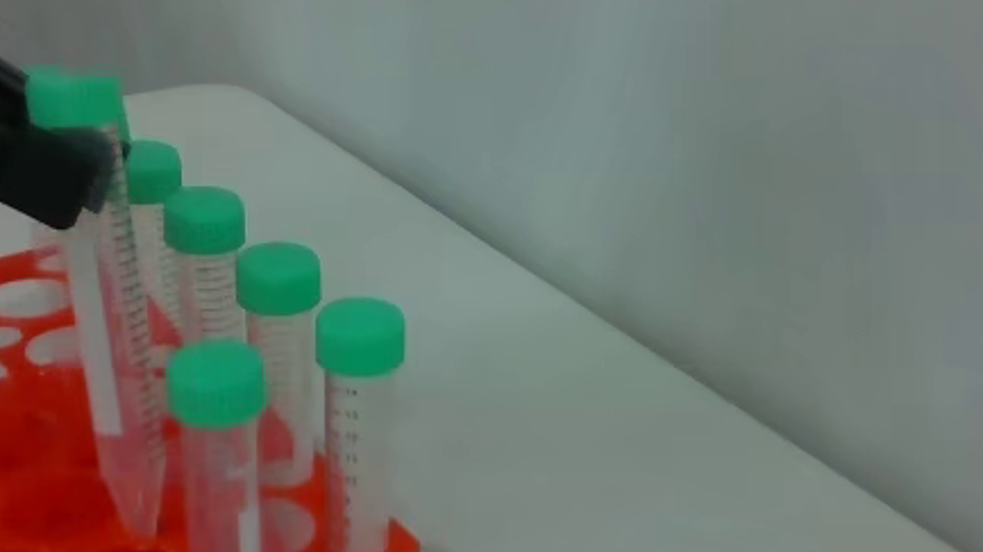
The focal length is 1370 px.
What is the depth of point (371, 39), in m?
0.637
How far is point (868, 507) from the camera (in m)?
0.456
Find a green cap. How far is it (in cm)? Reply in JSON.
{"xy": [359, 330], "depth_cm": 30.4}
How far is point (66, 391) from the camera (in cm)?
39.2
